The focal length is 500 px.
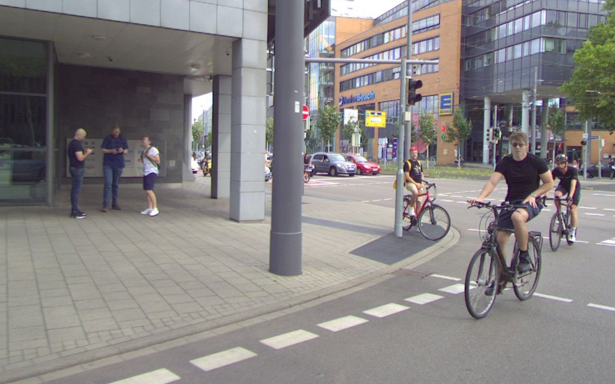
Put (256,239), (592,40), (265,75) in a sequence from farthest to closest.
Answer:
(592,40)
(265,75)
(256,239)

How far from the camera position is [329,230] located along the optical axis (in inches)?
401

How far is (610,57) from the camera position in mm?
49008

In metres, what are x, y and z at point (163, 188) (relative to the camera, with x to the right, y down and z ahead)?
(-5.23, -0.12, 17.71)

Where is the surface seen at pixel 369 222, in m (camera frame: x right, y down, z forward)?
(1.45, 0.68, 11.93)

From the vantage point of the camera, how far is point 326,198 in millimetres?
17703

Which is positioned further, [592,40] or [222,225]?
[592,40]

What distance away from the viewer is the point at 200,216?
10788 millimetres

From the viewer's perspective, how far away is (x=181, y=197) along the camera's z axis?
578 inches

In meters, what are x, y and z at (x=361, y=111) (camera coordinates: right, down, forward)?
(7.33, -10.67, 68.36)

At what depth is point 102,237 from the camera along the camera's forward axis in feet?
25.8

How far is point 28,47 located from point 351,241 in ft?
30.7

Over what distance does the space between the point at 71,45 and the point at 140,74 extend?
6.87m

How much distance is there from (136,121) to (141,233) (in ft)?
36.6

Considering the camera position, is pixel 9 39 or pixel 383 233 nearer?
pixel 383 233

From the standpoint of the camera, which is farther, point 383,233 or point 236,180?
point 236,180

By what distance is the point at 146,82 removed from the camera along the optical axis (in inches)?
729

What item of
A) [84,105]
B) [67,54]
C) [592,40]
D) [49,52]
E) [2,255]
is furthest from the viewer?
[592,40]

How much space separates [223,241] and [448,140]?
68981 mm

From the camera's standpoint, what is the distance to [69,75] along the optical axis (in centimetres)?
1709

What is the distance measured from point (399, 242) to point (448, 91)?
67500 mm

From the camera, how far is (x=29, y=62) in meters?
13.9

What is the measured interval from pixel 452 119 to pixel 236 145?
67.4 m
